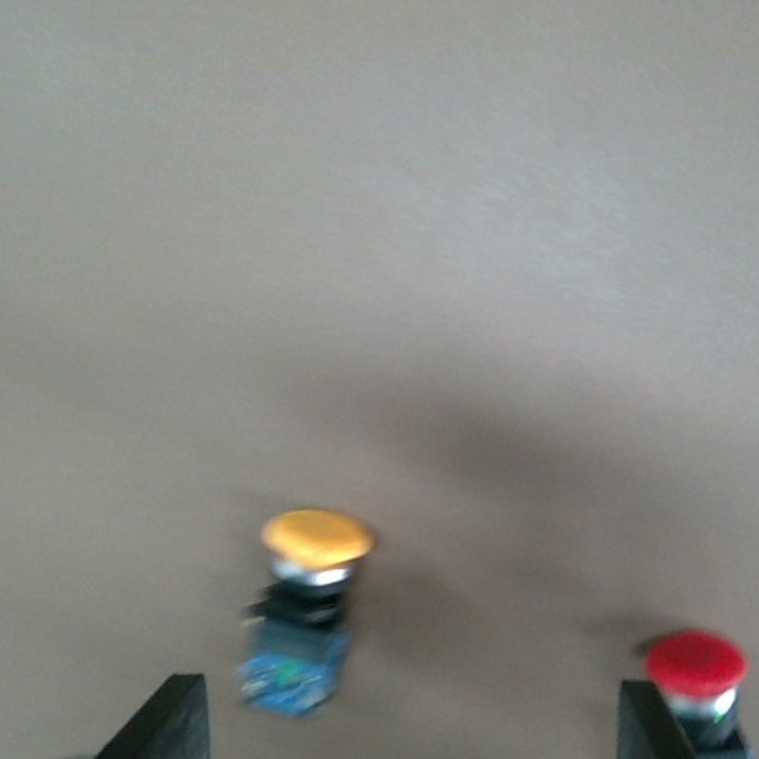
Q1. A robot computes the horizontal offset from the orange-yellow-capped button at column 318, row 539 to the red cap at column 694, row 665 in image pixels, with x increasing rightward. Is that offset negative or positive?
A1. Positive

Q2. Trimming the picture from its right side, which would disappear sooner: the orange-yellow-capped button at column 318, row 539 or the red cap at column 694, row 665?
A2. The red cap

